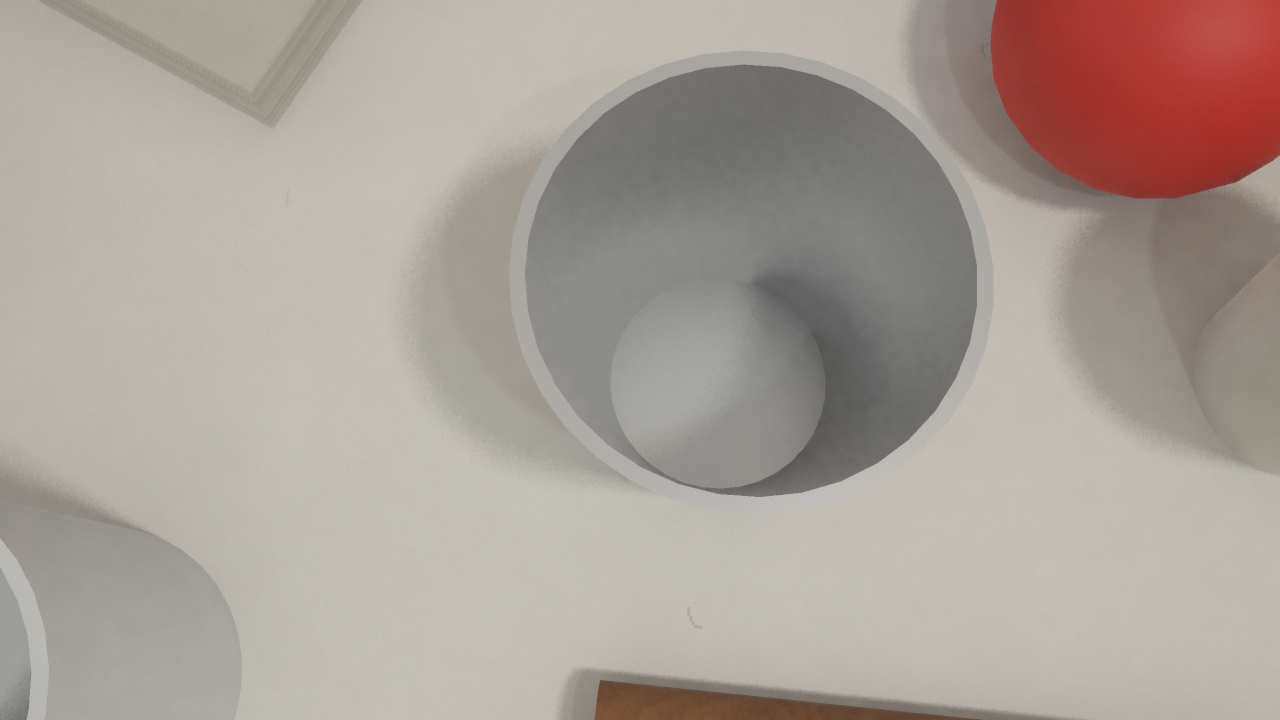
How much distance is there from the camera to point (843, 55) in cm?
33.5

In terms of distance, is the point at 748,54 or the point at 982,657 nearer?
the point at 748,54

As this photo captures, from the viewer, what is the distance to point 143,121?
33.0cm

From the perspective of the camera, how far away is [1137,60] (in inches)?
10.29

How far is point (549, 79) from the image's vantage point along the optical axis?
333 millimetres

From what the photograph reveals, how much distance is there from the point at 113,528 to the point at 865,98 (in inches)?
7.79

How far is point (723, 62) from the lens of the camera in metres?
0.226

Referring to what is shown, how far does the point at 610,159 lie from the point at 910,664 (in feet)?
0.497

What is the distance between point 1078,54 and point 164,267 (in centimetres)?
24.3

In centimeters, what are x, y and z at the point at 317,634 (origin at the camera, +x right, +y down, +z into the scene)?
(-8.3, 7.0, 29.6)

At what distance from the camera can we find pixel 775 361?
309mm

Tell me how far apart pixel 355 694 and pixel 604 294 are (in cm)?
11.9

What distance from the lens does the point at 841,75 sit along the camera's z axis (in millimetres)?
225

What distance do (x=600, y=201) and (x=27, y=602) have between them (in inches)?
5.23

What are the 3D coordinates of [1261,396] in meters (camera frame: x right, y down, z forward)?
(0.147, 0.009, 0.273)

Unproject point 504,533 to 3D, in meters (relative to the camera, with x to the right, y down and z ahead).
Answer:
(-0.035, 0.045, 0.302)

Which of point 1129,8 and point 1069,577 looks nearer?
point 1129,8

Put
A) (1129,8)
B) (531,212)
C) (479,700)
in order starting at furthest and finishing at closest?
(479,700) > (1129,8) > (531,212)

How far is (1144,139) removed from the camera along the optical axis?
0.270m

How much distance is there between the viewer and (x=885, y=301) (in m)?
0.262

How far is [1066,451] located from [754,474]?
84 millimetres

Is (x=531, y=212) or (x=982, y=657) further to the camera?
(x=982, y=657)

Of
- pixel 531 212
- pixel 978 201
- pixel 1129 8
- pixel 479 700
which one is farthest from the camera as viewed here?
pixel 978 201
